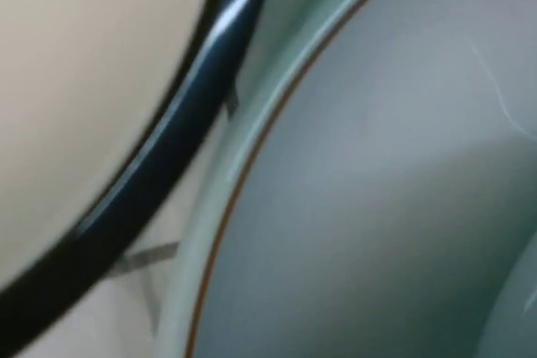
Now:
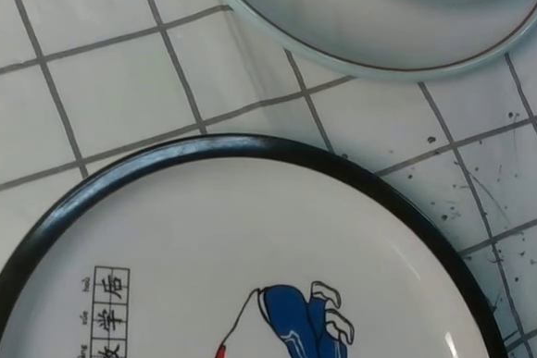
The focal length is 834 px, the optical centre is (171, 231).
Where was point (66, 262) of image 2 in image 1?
out of view
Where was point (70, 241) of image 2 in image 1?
out of view
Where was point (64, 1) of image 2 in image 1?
out of view
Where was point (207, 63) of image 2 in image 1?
out of view
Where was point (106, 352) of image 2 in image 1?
out of view
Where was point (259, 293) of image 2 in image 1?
out of view
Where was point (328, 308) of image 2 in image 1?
out of view
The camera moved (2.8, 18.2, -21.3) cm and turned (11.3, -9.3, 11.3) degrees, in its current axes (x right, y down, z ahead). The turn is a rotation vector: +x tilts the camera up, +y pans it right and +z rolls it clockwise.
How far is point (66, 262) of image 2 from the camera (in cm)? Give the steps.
Match in image 1: out of view, so can't triangulate
Depth ≈ 27.2 cm
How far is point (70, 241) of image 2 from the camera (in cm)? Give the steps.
Match in image 1: out of view, so can't triangulate
Depth ≈ 27.2 cm
